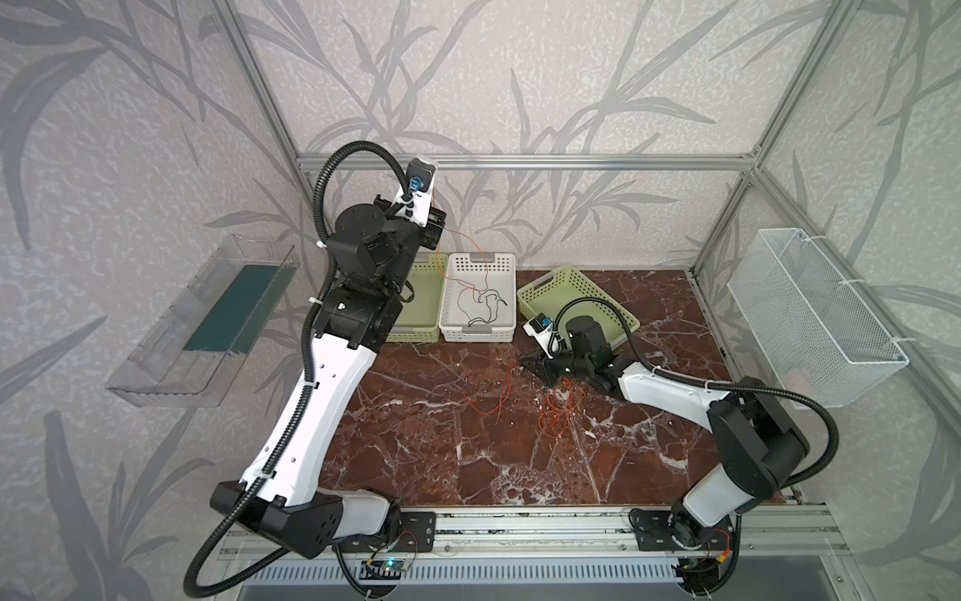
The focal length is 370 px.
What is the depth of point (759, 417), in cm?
51.4
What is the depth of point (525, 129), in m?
0.929
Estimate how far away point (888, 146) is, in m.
0.661
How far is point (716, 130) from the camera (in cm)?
92.5
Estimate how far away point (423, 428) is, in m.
0.894
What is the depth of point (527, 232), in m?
1.176
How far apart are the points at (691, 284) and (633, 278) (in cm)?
19.6
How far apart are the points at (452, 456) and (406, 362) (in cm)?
29.6
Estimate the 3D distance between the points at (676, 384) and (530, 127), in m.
0.696
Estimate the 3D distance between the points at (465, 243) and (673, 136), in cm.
66.0
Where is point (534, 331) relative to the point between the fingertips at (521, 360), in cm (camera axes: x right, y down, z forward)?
2.3, -7.4, -8.4
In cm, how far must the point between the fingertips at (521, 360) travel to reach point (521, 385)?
12.5
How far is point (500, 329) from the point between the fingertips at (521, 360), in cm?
14.7
